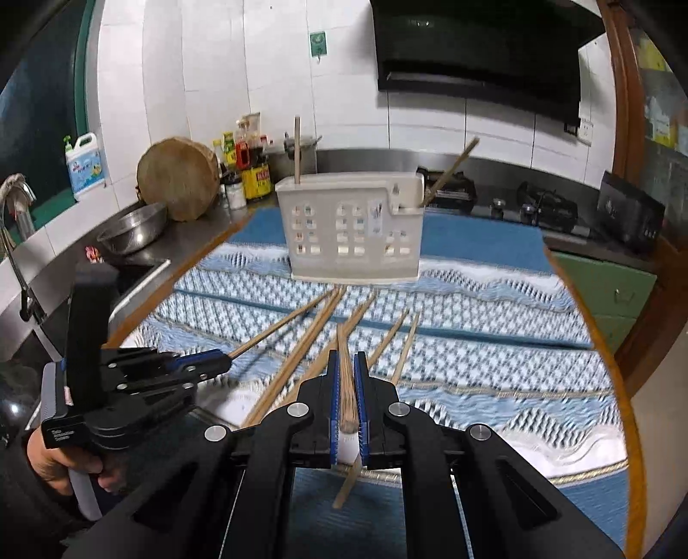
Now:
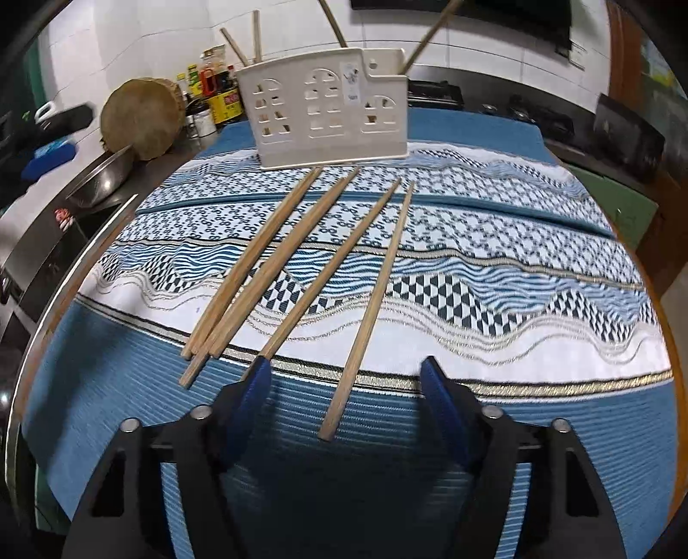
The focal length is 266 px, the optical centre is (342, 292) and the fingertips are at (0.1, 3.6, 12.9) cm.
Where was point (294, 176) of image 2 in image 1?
[321, 293]
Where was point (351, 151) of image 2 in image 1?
[370, 274]
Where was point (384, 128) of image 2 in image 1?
[400, 256]
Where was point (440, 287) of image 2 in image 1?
[426, 412]
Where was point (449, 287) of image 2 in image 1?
[432, 412]
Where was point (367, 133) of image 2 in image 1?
[385, 261]
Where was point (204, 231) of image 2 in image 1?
[243, 335]
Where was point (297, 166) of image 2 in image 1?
[324, 281]
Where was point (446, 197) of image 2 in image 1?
[443, 330]
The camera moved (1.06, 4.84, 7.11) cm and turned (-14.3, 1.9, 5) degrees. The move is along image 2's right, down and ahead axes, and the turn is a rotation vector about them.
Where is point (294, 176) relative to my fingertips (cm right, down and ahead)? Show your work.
Match in image 1: (321, 293)
Lens distortion: too large to triangulate
Estimated depth ≈ 28.2 cm
Right of the camera ≈ -5.6 cm
Down from the camera ≈ -13.4 cm
Offset = (right, down, depth) - fingertips = (-5.6, -13.4, 28.2) - (0.1, 3.6, 12.9) = (-5.7, -17.0, 15.3) cm
Would the fingertips close on that exact spot? no
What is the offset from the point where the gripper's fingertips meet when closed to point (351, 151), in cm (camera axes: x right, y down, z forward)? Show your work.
Match in image 1: (370, 274)
Lens distortion: too large to triangulate
Estimated depth ≈ 28.5 cm
Right of the camera ≈ 1.1 cm
Down from the camera ≈ -16.9 cm
Offset = (right, down, depth) - fingertips = (1.1, -16.9, 28.5) - (0.1, 3.6, 12.9) = (1.0, -20.5, 15.6) cm
Would the fingertips close on that exact spot? no
